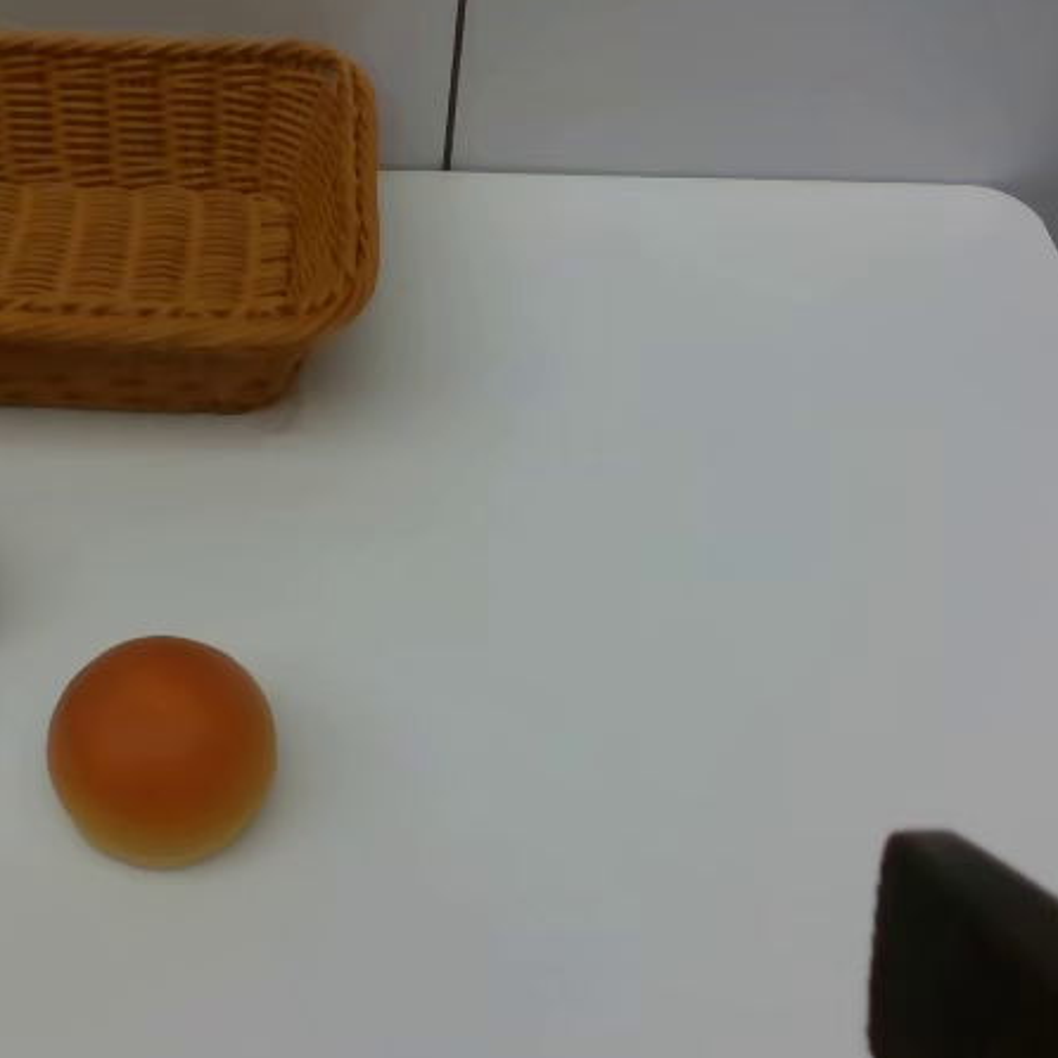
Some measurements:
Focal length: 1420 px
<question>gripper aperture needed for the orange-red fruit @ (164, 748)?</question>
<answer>Somewhere near 6.5 cm.</answer>
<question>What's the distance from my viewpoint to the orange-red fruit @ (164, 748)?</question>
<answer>Its depth is about 39.3 cm.</answer>
